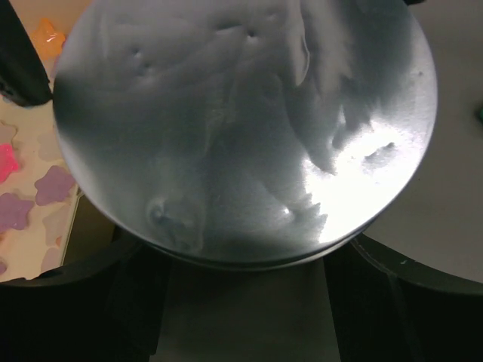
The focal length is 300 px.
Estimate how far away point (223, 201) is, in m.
0.059
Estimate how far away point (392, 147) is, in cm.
6.0
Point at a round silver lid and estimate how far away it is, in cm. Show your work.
Pixel: (242, 132)
Edge pixels: (59, 134), (430, 134)
Size in pixels = 430 − 59 = 371 px
Actual size ≈ 7.8 cm
Depth = focal length × actual size / size in pixels = 300 × 7.8 / 371 = 6.3 cm
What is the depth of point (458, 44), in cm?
17.7
